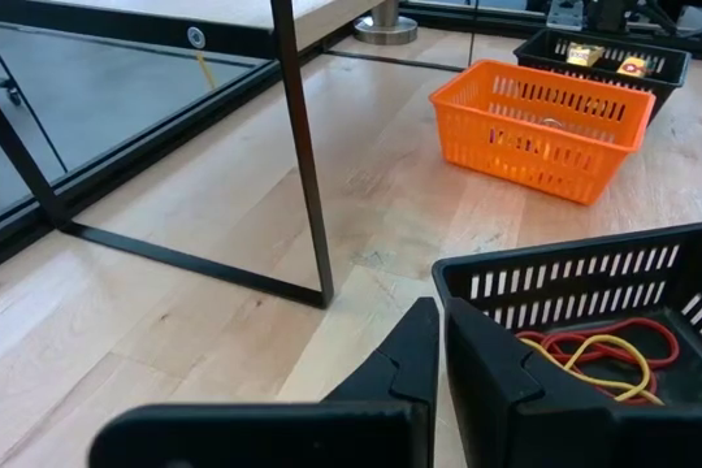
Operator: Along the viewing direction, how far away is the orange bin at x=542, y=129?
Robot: 29.3 cm
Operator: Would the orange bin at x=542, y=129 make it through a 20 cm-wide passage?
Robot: Yes
